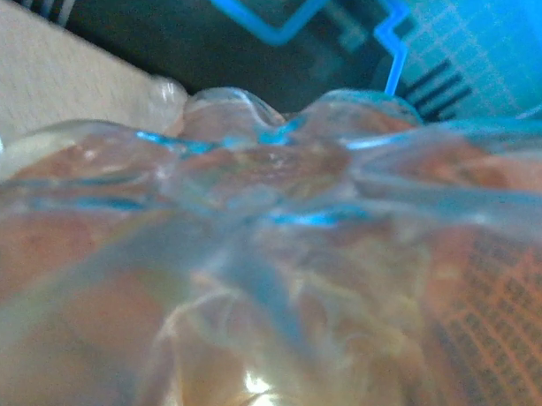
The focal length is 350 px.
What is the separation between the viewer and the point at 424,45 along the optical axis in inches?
19.73

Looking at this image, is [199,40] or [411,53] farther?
[411,53]

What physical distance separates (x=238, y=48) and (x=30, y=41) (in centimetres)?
24.9

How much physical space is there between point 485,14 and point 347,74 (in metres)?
0.198

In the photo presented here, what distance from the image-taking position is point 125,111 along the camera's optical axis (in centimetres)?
44.1

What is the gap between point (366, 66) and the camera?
52.8 cm

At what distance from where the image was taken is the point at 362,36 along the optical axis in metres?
0.483

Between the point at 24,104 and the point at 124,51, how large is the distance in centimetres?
16.8

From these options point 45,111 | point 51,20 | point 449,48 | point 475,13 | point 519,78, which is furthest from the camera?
point 519,78

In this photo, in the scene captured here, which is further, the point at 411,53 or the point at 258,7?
the point at 411,53

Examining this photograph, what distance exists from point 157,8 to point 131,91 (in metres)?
0.109

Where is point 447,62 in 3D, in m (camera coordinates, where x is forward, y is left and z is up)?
(0.530, -0.276, 0.220)

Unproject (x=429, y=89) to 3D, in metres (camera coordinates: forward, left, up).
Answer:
(0.576, -0.268, 0.192)

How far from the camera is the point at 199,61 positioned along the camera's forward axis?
0.497 metres

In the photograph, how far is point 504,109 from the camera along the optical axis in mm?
627

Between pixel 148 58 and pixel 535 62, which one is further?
pixel 535 62

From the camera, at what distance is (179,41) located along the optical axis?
1.539 ft

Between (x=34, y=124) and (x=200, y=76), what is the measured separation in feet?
0.793

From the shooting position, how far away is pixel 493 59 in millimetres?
530

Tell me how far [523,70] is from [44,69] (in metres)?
0.691

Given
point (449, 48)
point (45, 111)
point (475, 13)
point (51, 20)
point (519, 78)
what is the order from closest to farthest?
point (45, 111) → point (51, 20) → point (475, 13) → point (449, 48) → point (519, 78)

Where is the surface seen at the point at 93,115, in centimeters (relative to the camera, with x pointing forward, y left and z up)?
(40.6, 21.0, 10.4)

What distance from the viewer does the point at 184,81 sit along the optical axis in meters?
0.528
